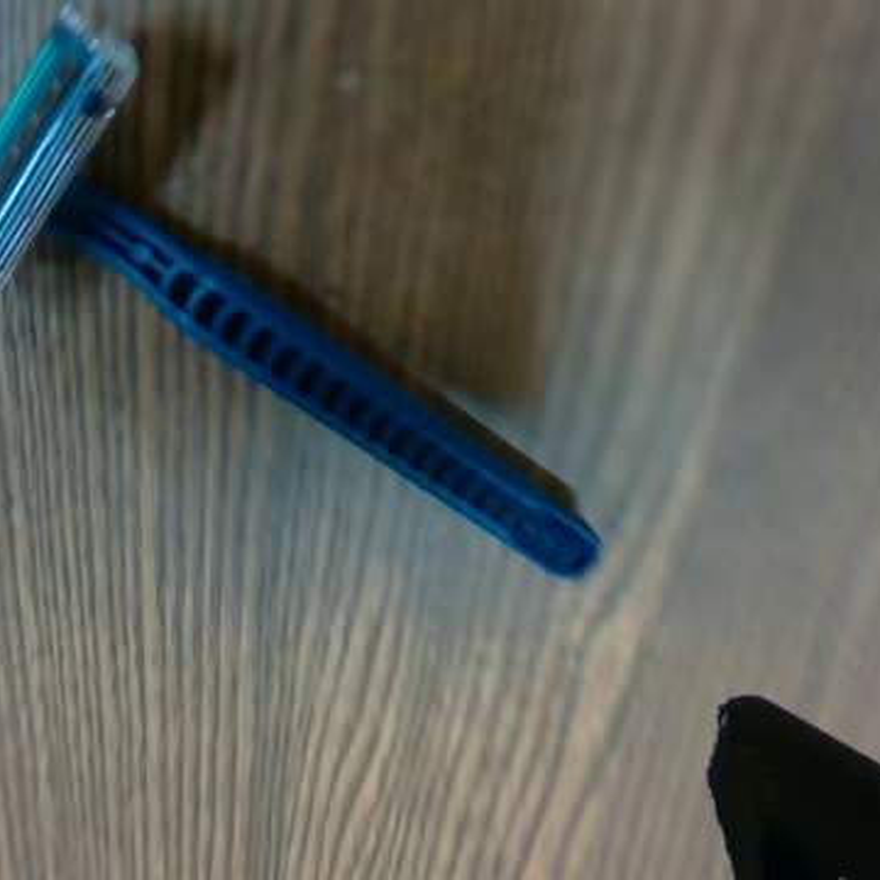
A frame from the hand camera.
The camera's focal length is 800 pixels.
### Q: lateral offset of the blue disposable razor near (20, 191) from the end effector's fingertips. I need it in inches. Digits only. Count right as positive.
-1.5

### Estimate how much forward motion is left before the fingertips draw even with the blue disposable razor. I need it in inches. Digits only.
1.0

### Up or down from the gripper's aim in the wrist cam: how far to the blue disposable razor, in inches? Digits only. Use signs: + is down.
-2.3

